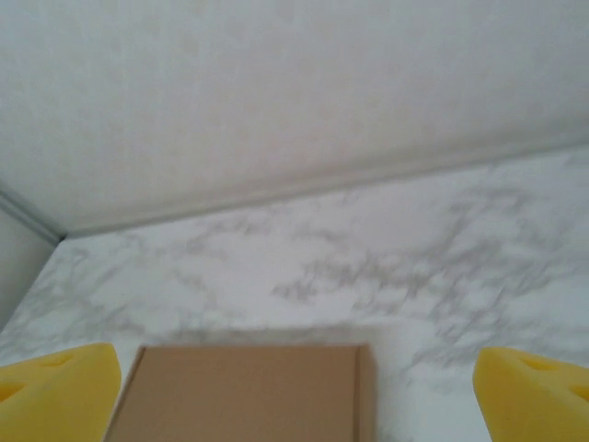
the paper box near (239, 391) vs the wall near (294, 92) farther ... wall
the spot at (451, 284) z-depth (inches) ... 15.9
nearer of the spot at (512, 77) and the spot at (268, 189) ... spot at (512, 77)
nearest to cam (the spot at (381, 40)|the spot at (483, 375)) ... spot at (483, 375)
